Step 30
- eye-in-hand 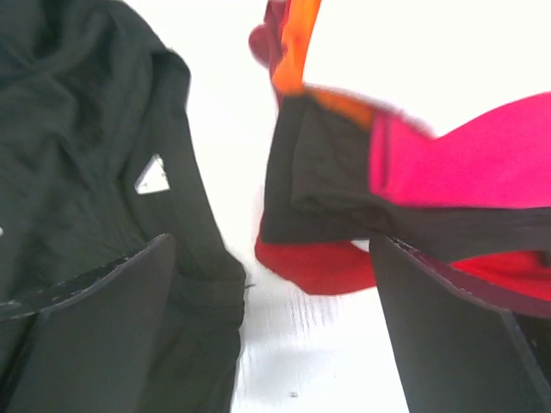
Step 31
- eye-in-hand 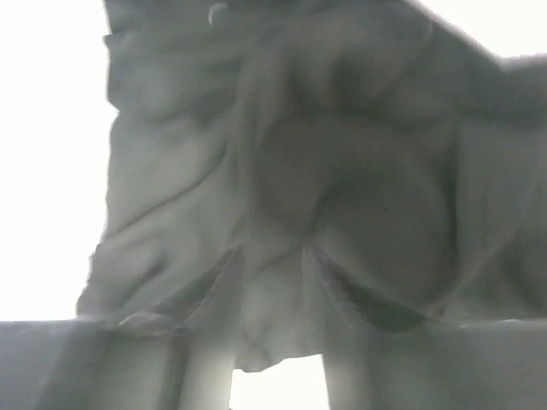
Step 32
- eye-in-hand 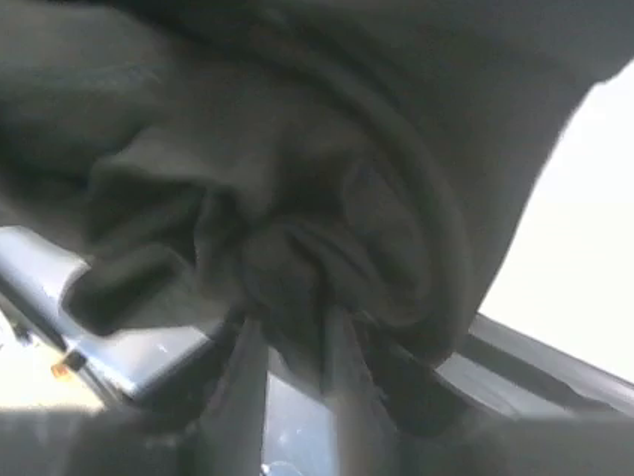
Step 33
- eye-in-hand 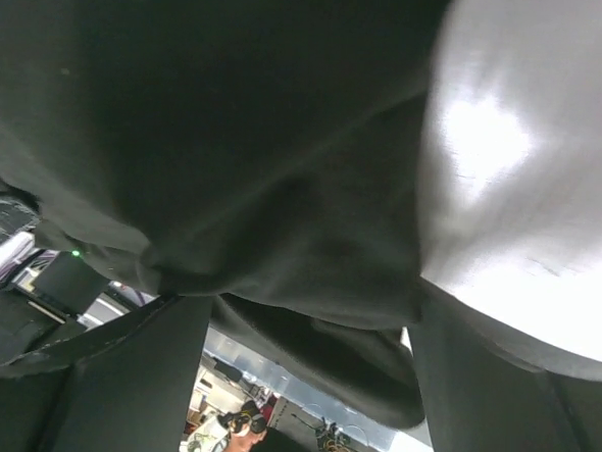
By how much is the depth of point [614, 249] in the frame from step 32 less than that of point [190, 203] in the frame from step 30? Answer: 0.079 m.
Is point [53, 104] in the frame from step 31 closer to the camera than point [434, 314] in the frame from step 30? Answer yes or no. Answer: No.
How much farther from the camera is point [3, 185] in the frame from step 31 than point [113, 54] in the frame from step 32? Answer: 0.170 m.
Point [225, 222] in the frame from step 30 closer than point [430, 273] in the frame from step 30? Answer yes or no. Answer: No.
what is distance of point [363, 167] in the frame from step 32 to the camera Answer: 0.162 m.
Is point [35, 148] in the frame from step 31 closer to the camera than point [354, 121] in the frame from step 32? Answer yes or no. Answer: No.
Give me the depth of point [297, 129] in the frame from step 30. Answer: 0.172 m.
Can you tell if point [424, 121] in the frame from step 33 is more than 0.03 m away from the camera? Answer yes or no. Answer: Yes.
